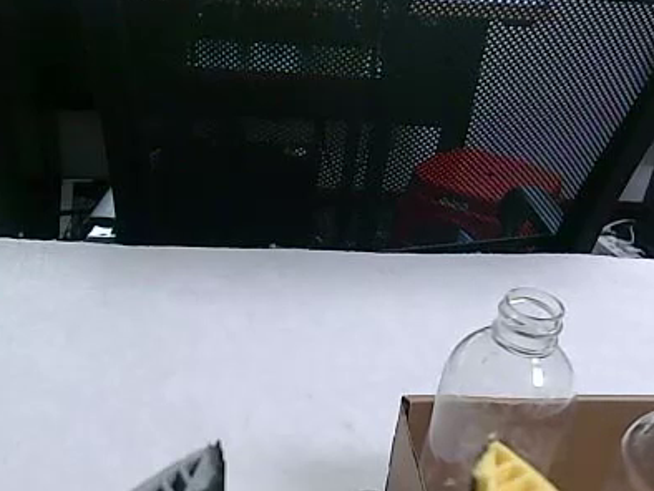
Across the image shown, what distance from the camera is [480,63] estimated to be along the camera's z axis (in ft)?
2.440

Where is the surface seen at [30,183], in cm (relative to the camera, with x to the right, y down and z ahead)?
(-85.4, -18.0, 214.2)

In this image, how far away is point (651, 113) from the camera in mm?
770

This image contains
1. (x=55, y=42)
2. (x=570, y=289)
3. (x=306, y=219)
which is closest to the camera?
(x=570, y=289)

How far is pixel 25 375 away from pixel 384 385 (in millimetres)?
205

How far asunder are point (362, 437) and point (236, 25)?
44.7 cm

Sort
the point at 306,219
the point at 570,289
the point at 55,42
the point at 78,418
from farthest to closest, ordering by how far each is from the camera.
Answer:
the point at 55,42, the point at 306,219, the point at 570,289, the point at 78,418

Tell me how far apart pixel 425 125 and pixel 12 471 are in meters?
0.549

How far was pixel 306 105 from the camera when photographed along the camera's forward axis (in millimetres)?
759

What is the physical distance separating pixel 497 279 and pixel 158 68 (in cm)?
38.6

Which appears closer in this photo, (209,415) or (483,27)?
(209,415)

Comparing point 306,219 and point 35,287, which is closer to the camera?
point 35,287

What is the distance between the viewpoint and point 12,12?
197.4 cm

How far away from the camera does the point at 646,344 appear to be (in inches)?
19.88

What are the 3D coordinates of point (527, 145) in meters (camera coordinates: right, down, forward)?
(0.206, -0.102, 0.801)

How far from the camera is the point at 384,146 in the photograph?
790 mm

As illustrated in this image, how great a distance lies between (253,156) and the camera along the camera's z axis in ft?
2.589

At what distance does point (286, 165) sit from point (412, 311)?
13.20 inches

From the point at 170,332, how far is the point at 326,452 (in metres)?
0.137

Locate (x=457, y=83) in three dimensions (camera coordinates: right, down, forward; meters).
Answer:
(0.126, -0.156, 0.755)

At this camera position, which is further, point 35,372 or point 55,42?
point 55,42

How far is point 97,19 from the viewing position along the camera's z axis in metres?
0.690

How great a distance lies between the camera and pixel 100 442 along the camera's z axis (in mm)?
371
